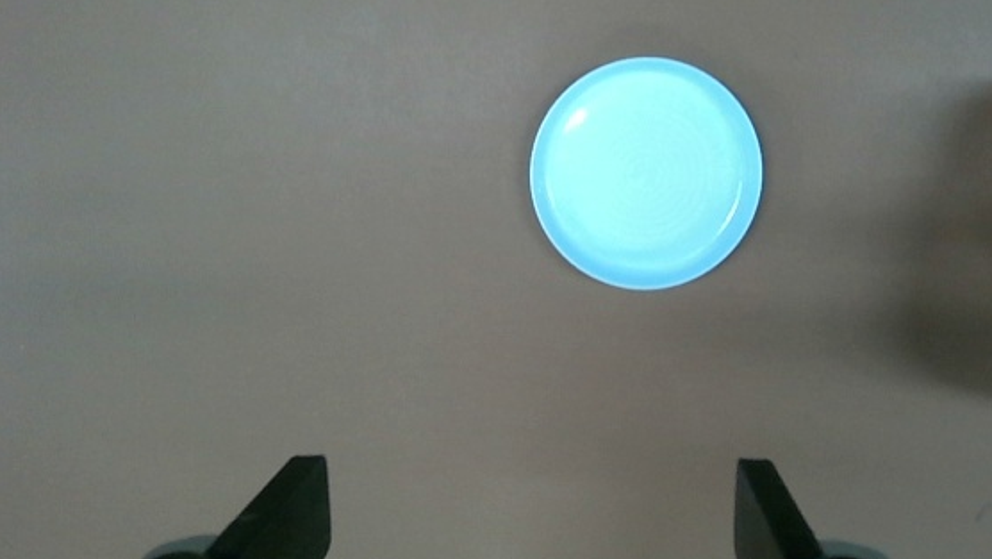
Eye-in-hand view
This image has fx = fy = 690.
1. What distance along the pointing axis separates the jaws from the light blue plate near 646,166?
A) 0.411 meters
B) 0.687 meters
A
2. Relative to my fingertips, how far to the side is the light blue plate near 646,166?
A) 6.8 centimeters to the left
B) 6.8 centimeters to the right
B
